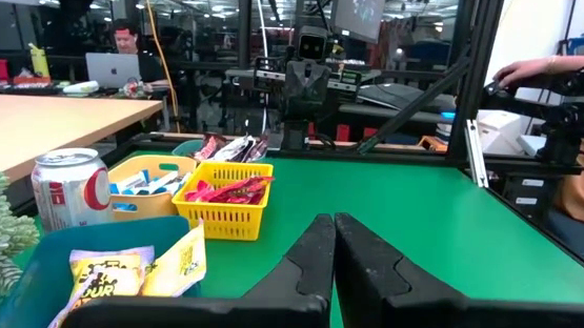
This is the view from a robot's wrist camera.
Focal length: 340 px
* **the yellow basket near 224,220 distance from viewpoint:** 414 mm
* **depth to the orange bin near 142,164:** 540 mm
* **distance from camera to the point at 84,128:** 841 mm
* **estimated depth of the point at 173,189:** 447 mm
* **greater camera distance (the point at 102,286, the point at 476,40):** the point at 476,40
